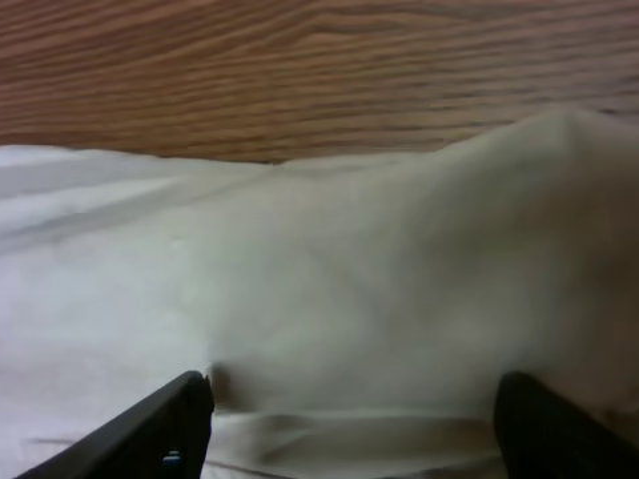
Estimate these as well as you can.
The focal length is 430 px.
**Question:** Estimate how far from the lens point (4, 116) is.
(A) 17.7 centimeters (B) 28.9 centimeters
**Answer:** (A) 17.7 centimeters

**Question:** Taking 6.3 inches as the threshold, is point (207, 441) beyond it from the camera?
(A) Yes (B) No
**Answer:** (B) No

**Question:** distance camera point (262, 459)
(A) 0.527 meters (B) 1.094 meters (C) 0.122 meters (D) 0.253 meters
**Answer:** (C) 0.122 meters

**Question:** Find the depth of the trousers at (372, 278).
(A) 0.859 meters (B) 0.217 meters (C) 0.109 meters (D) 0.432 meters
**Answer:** (C) 0.109 meters

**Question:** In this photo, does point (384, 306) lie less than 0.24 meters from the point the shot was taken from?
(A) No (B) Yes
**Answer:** (B) Yes

